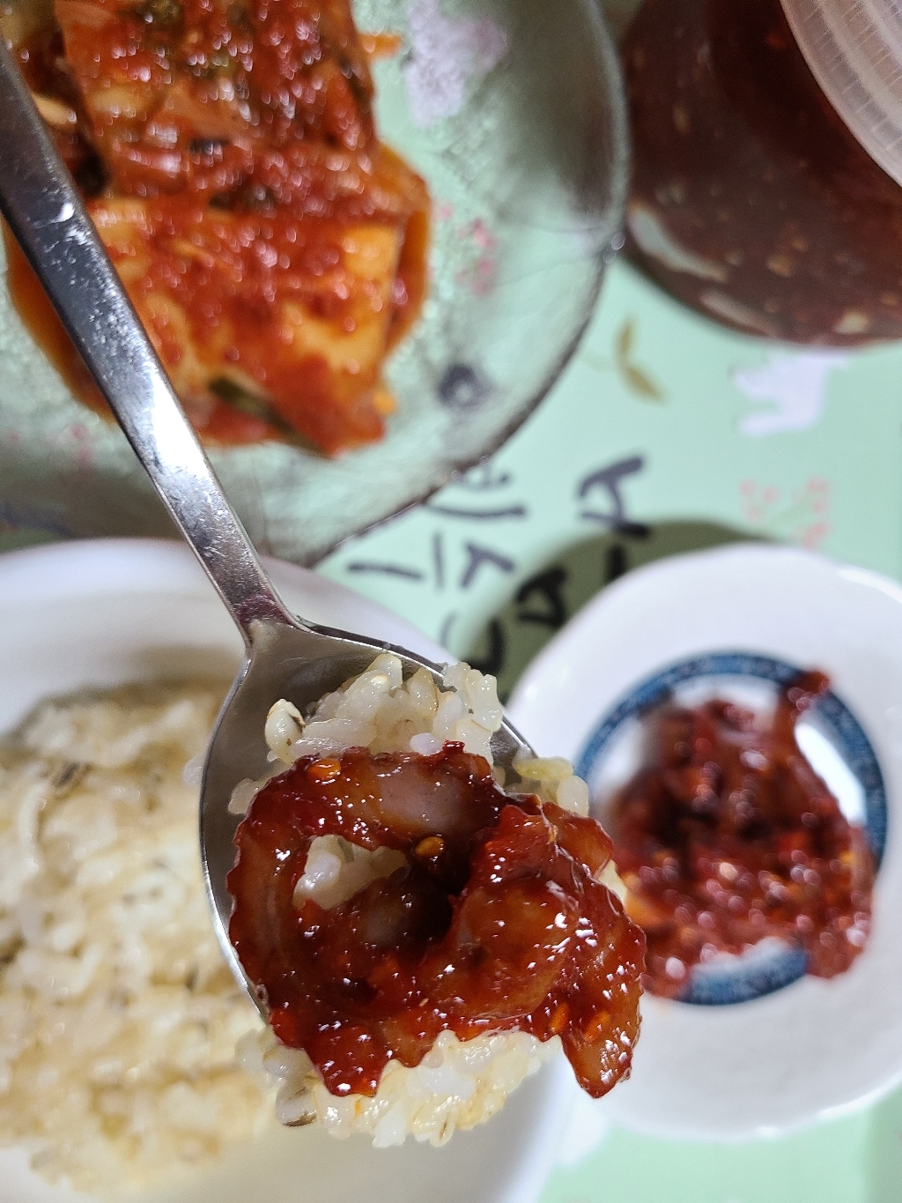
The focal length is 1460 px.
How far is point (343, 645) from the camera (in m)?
0.183
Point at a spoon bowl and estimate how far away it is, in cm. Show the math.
Position in the image: (244, 742)
Edge pixels: (204, 879), (356, 638)
Apparent size = sqrt((356 - 204)**2 + (879 - 638)**2) = 285 px
True size ~ 3.6 cm
Depth = focal length * true size / apparent size = 1460 * 3.6 / 285 = 18.4 cm
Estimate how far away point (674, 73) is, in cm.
19.9
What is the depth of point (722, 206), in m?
0.201
